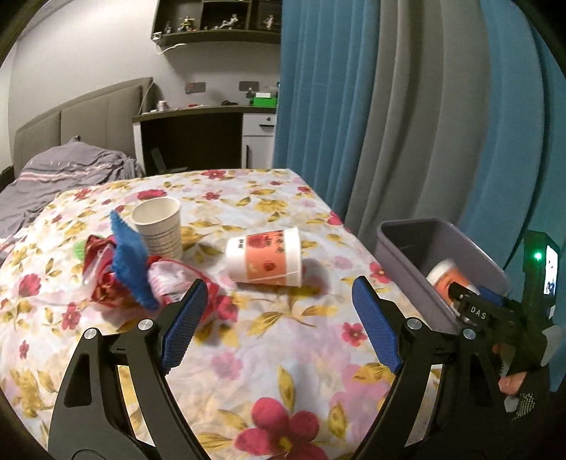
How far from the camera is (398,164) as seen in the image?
1.439 feet

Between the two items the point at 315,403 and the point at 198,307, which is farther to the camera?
the point at 315,403

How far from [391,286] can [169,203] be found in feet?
1.069

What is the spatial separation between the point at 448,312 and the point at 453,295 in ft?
0.124

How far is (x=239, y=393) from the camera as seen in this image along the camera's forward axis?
142mm

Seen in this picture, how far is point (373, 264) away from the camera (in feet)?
0.983

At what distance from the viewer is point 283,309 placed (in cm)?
22.9

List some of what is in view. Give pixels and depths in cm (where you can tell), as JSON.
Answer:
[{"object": "bed", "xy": [60, 177]}, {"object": "worktop", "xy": [269, 354], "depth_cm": 18.0}, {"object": "blue scrap", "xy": [129, 265], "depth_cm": 16.3}]

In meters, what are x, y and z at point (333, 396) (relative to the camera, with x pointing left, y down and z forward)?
(-0.048, 0.153, 0.143)

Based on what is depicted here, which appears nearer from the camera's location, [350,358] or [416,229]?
[350,358]

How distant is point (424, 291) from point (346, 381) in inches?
5.82

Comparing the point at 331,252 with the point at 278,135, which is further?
the point at 278,135

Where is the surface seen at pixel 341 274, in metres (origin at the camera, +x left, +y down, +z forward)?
(-0.084, 0.067, 0.283)

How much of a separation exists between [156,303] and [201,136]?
56.82 inches

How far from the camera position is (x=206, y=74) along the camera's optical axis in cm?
140.9

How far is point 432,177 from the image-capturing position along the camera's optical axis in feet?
1.227

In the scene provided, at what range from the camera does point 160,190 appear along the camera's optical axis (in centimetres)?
46.5

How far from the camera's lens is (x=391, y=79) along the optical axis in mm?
365
